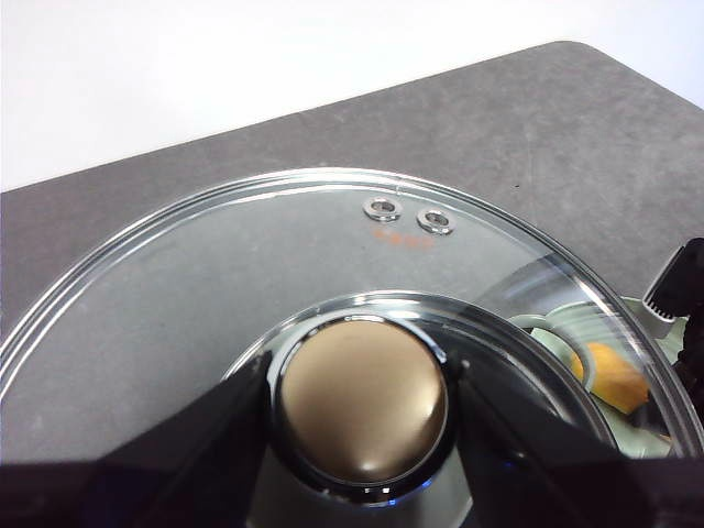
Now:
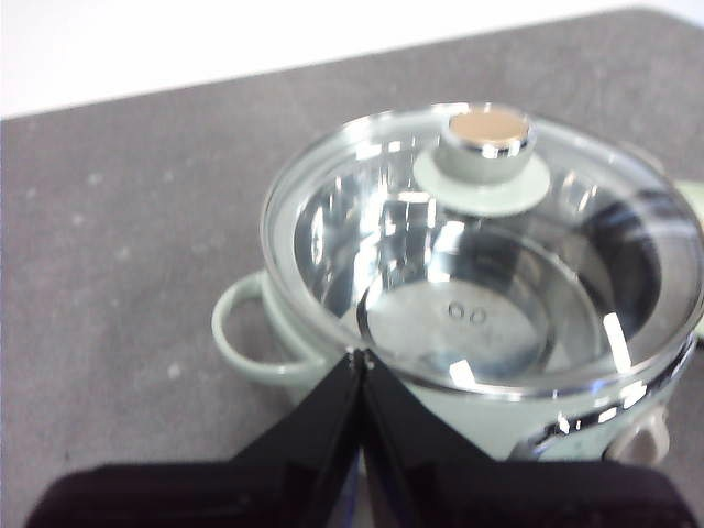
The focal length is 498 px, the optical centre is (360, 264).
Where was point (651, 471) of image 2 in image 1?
on the gripper
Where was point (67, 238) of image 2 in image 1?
out of view
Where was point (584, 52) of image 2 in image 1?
[514, 106]
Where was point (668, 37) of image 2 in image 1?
[596, 83]
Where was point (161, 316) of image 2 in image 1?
hidden
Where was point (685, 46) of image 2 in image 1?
[613, 94]
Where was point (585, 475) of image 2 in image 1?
on the gripper
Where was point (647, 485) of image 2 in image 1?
on the gripper
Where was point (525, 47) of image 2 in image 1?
[456, 102]
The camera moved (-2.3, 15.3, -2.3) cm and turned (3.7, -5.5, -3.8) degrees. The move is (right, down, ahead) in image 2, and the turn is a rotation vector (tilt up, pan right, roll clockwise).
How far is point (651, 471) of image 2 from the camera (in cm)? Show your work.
Same point in image 1: it moves with the camera, so can't triangulate
Depth by eye ~ 5.7 cm
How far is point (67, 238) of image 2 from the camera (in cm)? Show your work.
Same point in image 1: out of view, so can't triangulate
Depth by eye ~ 48.7 cm
